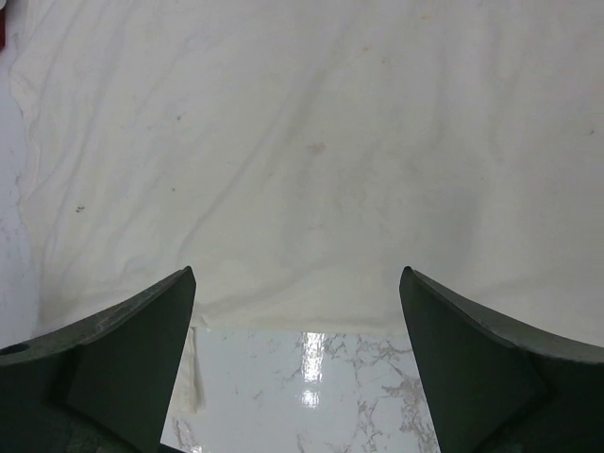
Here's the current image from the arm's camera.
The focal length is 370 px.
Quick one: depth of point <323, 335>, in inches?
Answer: 12.7 in
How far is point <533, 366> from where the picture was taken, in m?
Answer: 0.065 m
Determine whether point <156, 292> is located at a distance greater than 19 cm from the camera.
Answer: no
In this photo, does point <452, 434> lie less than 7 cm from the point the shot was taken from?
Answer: no
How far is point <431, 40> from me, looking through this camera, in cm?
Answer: 29.1 cm
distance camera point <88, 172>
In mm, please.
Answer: 434 mm
